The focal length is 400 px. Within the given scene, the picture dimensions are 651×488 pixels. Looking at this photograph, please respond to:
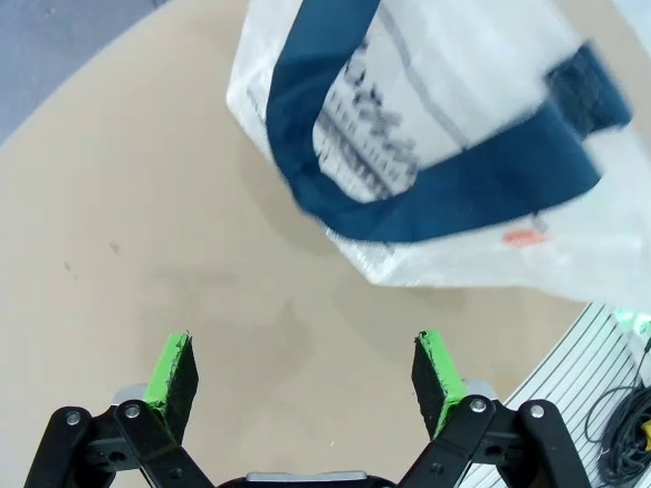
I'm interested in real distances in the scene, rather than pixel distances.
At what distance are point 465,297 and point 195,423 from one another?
30.7cm

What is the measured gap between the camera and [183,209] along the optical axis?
14.94 inches

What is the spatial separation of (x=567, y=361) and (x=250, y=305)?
382 millimetres

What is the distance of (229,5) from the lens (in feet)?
1.317

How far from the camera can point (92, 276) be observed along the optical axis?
0.362 metres

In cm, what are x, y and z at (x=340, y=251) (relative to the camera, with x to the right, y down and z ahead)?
(1.4, 0.8, 39.5)

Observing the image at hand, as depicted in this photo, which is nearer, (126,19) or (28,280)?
(28,280)

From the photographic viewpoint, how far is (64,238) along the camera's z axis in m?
0.360

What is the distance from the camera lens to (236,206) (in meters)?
0.386

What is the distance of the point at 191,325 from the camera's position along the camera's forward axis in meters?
0.371

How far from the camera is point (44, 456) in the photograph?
0.236ft

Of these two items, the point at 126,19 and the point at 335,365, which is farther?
the point at 126,19

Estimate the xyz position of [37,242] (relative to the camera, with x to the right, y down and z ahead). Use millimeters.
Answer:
(-308, -4, 356)

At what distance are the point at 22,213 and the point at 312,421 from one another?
384mm

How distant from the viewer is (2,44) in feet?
3.662

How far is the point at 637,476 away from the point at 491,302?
1.353 feet
